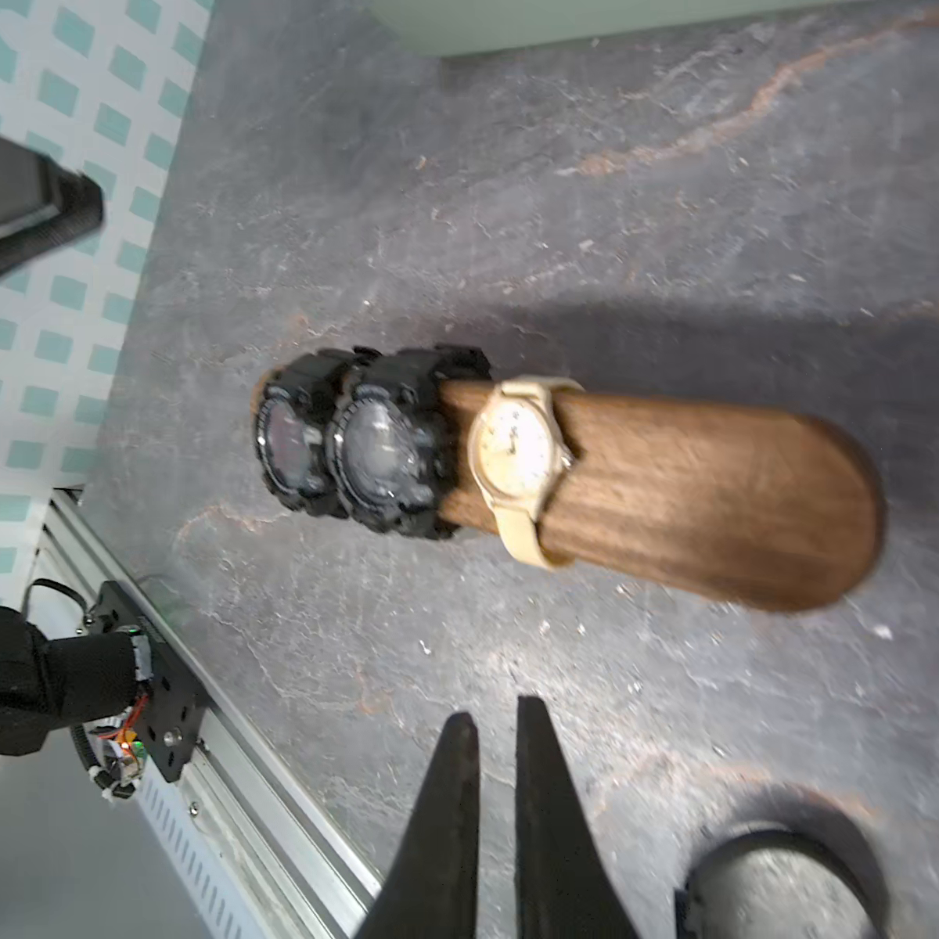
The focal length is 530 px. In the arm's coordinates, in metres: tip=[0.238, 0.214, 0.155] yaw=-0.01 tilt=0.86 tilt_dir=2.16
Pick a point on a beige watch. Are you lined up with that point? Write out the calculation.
Beige watch: at (516, 451)
Going straight down, the gripper lands at: (690, 656)
Gap right in the image ≈ -0.028 m
Gap up in the image ≈ 0.067 m
Image right, in the arm's axes = (cos(yaw), sin(yaw)) = (cos(-0.01), sin(-0.01)) = (1.000, -0.010)
Image up, in the arm's axes = (-sin(yaw), cos(yaw)) = (0.010, 1.000)
Move = gap right × image right + gap up × image up = -0.028 × (1.000, -0.010) + 0.067 × (0.010, 1.000) = (-0.027, 0.067) m
New position = tip + move = (0.238, 0.214) + (-0.027, 0.067) = (0.211, 0.281) m
Distance to move = √((-0.027)² + 0.067²) = 0.072 m
Lined up (within 0.02 m)? 0.072 ≥ 0.02, so no
